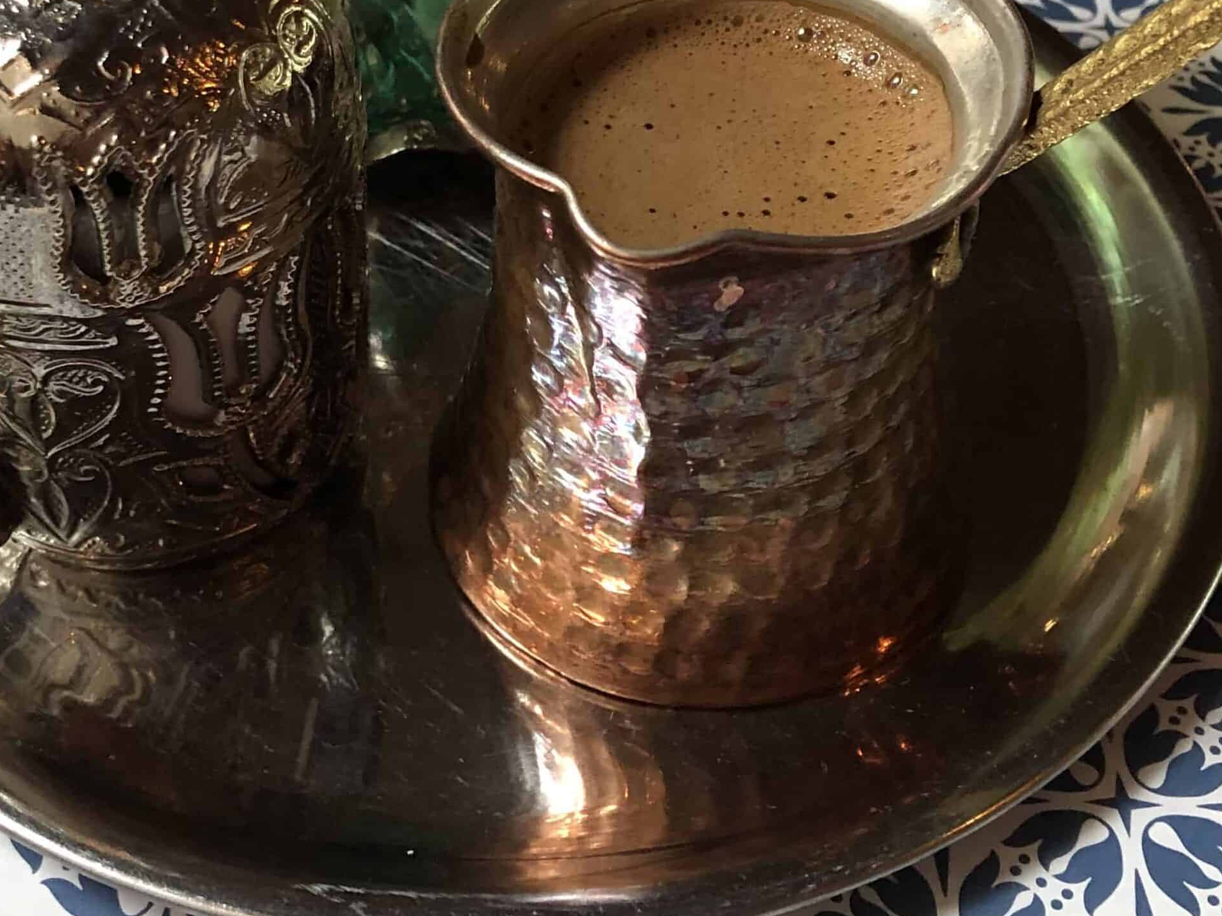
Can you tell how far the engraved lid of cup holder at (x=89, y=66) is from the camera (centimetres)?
about 31.2 centimetres

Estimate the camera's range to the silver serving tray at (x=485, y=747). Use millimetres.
about 345 millimetres

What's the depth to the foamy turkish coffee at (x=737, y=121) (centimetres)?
about 34.1 centimetres

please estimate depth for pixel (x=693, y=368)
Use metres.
about 0.316 metres

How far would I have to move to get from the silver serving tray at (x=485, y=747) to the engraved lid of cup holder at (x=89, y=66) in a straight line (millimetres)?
about 100 millimetres

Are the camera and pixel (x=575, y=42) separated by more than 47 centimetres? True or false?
false

